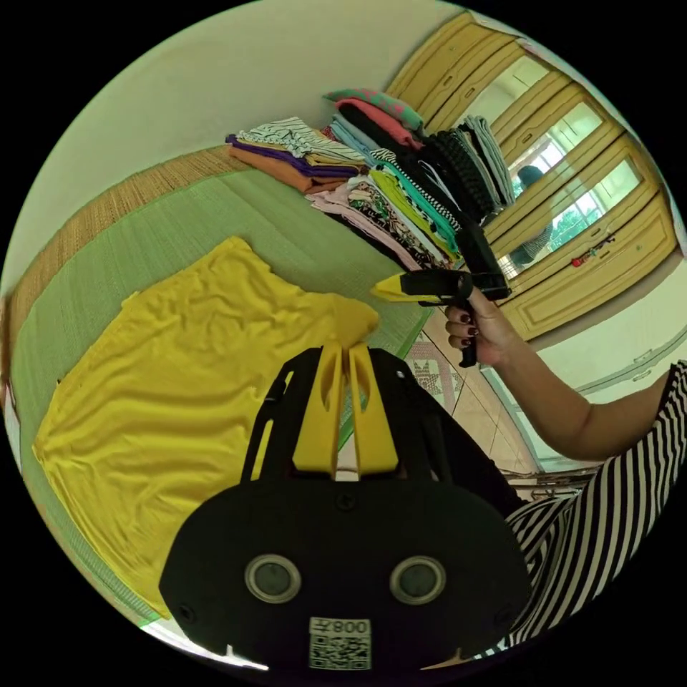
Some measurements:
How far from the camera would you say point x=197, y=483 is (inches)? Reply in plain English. The depth of point x=197, y=483 is 16.7 inches.
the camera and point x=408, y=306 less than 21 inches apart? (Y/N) N
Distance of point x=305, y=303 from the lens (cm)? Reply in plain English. Point x=305, y=303 appears at a camera distance of 70.5 centimetres.
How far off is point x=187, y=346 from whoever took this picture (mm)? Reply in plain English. Along the camera's viewing axis, point x=187, y=346 is 513 millimetres out.
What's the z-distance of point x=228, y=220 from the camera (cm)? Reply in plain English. Seen from the camera, point x=228, y=220 lies at a depth of 67.0 centimetres.
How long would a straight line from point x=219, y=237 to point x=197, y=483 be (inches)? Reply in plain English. The direct distance between point x=219, y=237 and point x=197, y=483 works out to 34.6 inches.
